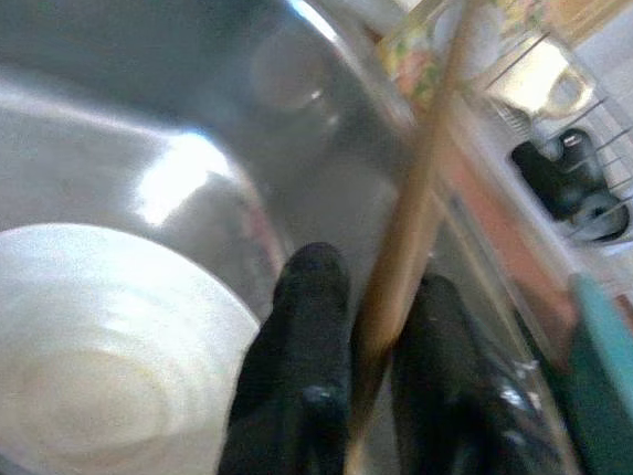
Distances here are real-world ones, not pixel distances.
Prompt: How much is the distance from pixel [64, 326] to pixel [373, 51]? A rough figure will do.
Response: That's roughly 294mm.

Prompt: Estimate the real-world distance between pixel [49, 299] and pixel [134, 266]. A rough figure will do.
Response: roughly 55mm

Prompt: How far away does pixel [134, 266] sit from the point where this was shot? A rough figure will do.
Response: 294mm from the camera.

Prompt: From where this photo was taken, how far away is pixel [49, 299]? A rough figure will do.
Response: 249mm.

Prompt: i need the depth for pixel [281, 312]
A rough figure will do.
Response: Approximately 72mm.

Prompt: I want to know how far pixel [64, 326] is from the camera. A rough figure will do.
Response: The camera is 249mm from pixel [64, 326].

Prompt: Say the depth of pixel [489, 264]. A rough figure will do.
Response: It's about 283mm away.

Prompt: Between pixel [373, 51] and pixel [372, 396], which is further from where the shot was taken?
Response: Pixel [373, 51] is further.

